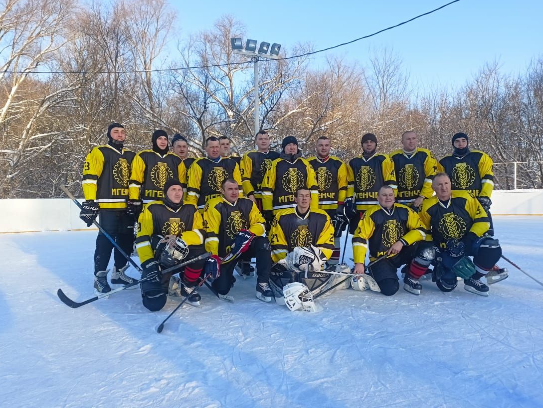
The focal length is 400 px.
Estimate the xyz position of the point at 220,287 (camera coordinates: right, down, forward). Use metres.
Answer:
(-0.41, 0.66, 3.18)

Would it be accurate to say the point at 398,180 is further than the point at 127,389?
Yes

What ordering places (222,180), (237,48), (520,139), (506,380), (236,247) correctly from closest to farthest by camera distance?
(506,380) < (236,247) < (222,180) < (237,48) < (520,139)

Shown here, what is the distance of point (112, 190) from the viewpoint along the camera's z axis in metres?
3.51

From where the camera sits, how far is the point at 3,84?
14.0 metres

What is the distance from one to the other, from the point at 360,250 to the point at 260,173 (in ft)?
5.07

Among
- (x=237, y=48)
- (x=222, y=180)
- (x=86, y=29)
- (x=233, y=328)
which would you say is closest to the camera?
(x=233, y=328)

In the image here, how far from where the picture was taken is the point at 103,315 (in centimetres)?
284

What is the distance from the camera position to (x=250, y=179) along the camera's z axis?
423 cm

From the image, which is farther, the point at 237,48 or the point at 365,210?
the point at 237,48

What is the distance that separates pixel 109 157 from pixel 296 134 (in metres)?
13.3

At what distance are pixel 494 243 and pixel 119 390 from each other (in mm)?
2723

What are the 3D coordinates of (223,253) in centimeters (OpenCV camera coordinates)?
(-41, 42, 337)

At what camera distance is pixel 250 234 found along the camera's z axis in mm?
3145

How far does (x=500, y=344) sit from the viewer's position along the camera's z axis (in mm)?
2126

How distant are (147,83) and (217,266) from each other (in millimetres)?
14580

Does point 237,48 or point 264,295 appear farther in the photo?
point 237,48

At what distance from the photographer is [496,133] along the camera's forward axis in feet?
63.9

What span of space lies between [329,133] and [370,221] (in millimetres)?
13334

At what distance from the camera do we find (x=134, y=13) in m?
16.6

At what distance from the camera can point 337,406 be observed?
1.58 metres

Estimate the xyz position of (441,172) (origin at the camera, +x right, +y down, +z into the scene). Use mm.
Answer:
(1486, -274, 3467)

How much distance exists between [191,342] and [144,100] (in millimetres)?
15073
